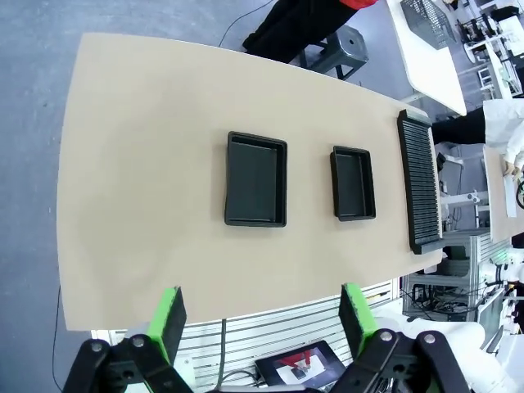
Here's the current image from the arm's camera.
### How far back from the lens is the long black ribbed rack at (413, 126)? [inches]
36.3 inches

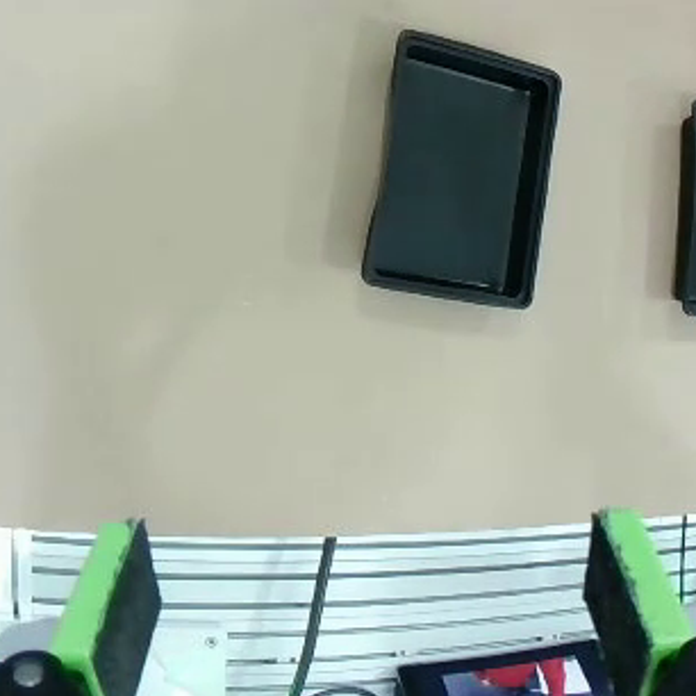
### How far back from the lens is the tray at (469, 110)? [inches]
24.7 inches

